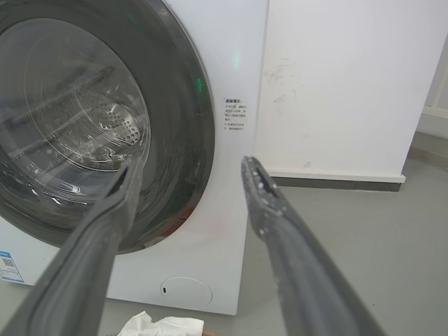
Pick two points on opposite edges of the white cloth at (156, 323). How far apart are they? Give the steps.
Physical size ≈ 13.4 cm
Opposite edges: (125, 323), (203, 323)
Apparent size = 203 - 125 = 78 px
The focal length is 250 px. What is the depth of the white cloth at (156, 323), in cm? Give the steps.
Depth = focal length · physical size / apparent size = 250 · 13.4 / 78 = 42.9 cm
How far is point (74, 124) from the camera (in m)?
0.469
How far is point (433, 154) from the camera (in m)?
1.120
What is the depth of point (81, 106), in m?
0.448
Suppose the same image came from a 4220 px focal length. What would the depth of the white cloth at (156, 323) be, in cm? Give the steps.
Depth = focal length · physical size / apparent size = 4220 · 13.4 / 78 = 725.0 cm
